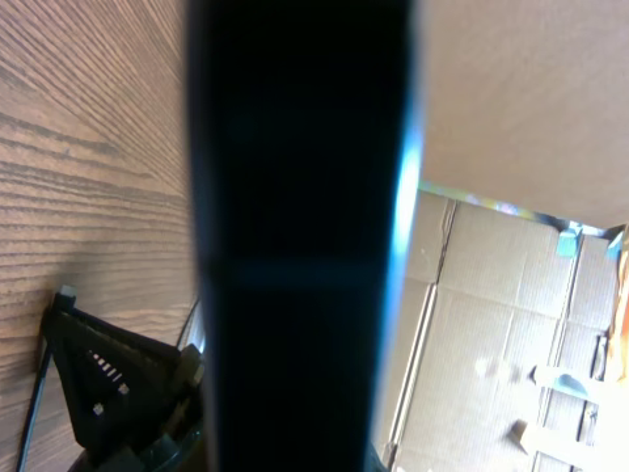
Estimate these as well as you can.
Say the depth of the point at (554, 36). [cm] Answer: 46.1 cm
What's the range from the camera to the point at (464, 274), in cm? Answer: 103.1 cm
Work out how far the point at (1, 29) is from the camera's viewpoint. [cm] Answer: 17.0 cm
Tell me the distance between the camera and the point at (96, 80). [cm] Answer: 24.3 cm
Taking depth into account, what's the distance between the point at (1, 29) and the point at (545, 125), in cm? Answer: 65.9 cm
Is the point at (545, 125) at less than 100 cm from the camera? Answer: yes
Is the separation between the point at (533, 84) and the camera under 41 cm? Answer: no
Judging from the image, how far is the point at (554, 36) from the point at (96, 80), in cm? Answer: 45.5 cm
